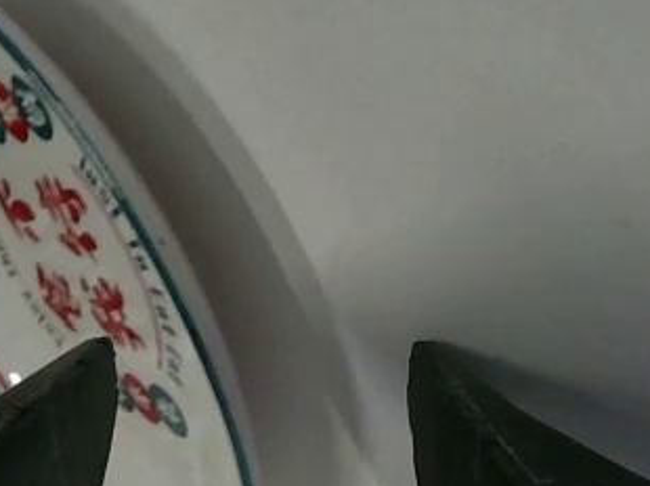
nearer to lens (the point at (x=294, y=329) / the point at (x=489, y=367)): The point at (x=489, y=367).
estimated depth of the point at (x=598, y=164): 4.1 inches.
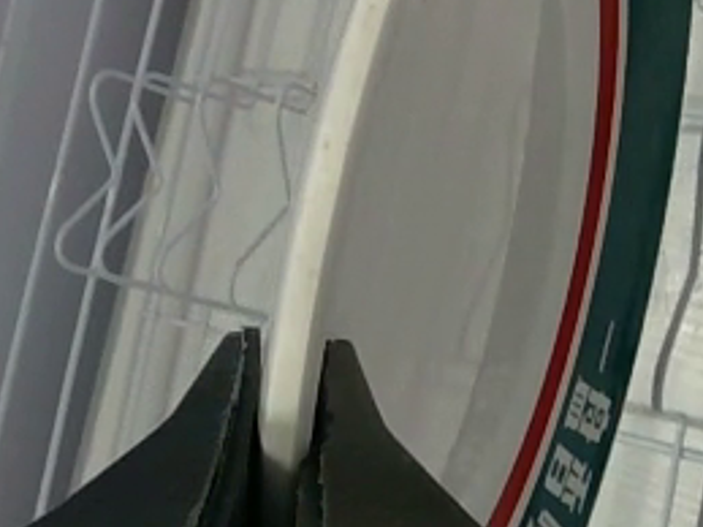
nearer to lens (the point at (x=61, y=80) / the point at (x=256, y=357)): The point at (x=256, y=357).
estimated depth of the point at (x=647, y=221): 10.4 inches.
